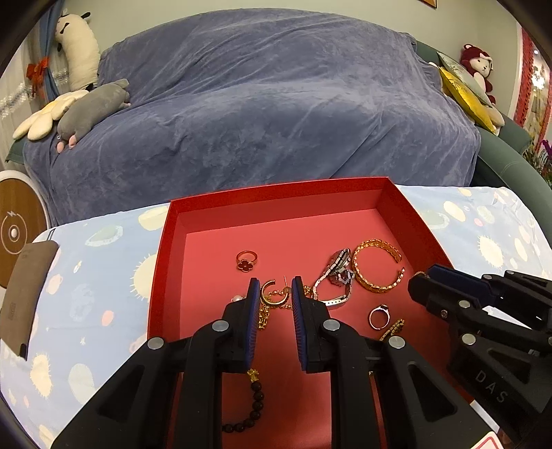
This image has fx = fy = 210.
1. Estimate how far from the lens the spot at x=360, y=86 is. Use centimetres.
73.9 cm
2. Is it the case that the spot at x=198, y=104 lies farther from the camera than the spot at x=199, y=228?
yes
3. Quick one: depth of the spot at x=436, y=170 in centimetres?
71.0 cm
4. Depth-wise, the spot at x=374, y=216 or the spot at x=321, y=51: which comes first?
the spot at x=374, y=216
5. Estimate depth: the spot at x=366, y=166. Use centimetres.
68.9 cm
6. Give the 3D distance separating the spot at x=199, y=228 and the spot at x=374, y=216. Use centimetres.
20.6 cm
